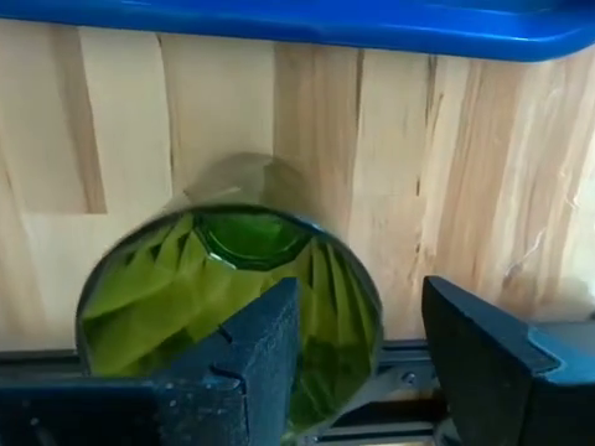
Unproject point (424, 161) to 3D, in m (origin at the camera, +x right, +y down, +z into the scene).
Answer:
(0.070, -0.034, 0.218)

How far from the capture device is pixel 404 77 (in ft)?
0.66

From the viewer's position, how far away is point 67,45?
0.635ft

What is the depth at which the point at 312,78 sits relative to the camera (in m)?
0.20

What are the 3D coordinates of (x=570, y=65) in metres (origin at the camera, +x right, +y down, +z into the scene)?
(0.144, -0.084, 0.201)

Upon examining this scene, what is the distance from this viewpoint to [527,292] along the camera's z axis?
25.3cm

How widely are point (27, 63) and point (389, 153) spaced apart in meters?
0.18

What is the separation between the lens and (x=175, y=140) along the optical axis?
0.693ft

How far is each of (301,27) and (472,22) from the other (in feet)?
0.26

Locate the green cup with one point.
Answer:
(233, 304)

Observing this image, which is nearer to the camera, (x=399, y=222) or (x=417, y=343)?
(x=399, y=222)

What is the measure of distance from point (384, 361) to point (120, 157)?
0.627 ft

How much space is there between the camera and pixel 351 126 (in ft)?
0.69

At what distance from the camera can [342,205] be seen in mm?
227

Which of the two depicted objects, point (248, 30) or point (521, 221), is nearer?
point (248, 30)

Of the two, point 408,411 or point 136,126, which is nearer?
point 136,126

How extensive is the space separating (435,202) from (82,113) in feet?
0.63

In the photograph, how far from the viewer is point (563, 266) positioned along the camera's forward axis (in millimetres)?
247
